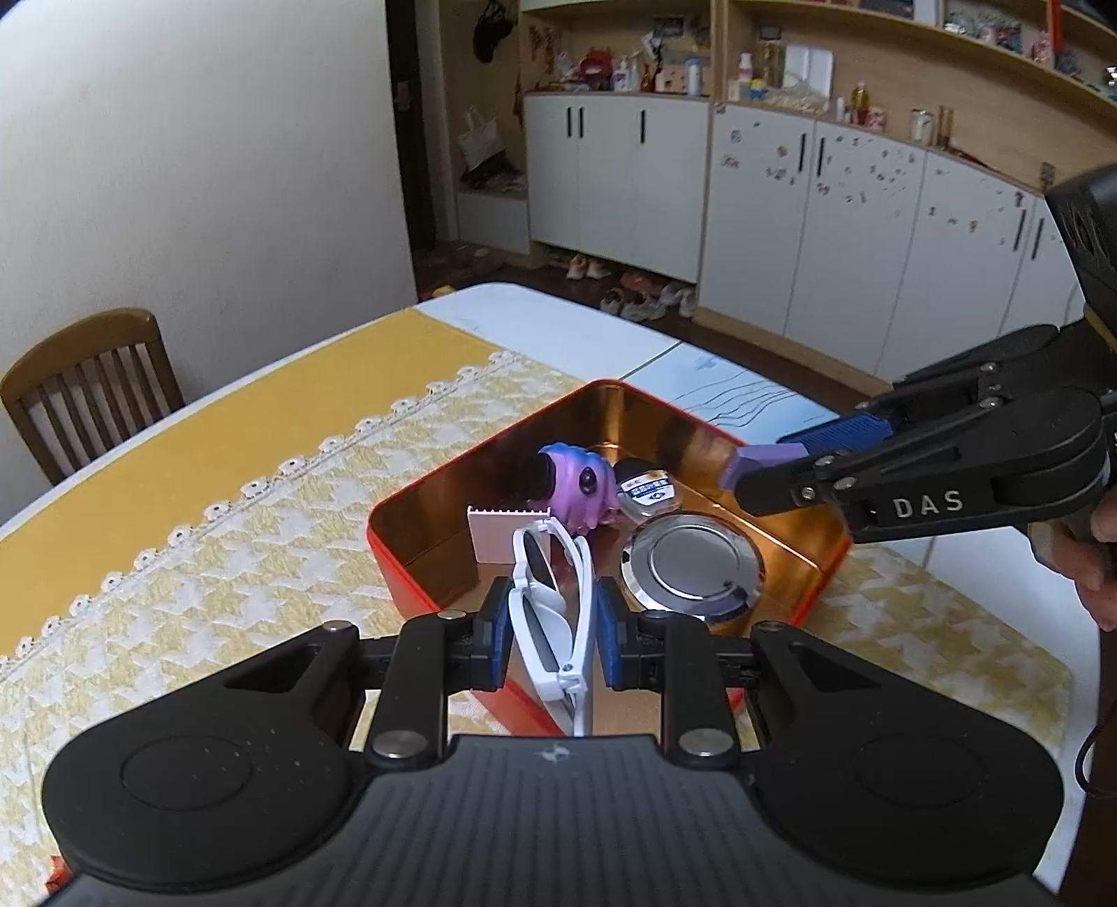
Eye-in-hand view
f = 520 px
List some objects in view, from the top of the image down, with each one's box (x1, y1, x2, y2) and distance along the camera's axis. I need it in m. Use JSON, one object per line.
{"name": "white cabinet", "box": [574, 93, 639, 263], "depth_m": 1.923}
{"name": "white cabinet", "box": [524, 94, 579, 248], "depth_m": 2.152}
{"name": "white cabinet", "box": [613, 98, 709, 283], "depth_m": 1.857}
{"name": "white cabinet", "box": [699, 105, 815, 334], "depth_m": 1.584}
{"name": "white bag", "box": [458, 107, 505, 170], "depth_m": 2.651}
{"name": "white cabinet", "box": [785, 122, 927, 373], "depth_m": 1.375}
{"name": "white cabinet", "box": [875, 155, 1035, 380], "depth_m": 1.220}
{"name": "shoe", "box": [620, 271, 663, 298], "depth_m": 2.374}
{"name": "shoe", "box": [599, 287, 626, 316], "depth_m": 2.151}
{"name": "shoe", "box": [678, 287, 697, 319], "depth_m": 2.172}
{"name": "shoe", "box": [621, 294, 667, 322], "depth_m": 2.175}
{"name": "purple octopus toy", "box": [521, 442, 620, 535], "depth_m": 0.273}
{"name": "black cap", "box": [519, 452, 556, 501], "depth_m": 0.292}
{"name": "small round container", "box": [621, 511, 764, 635], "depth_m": 0.254}

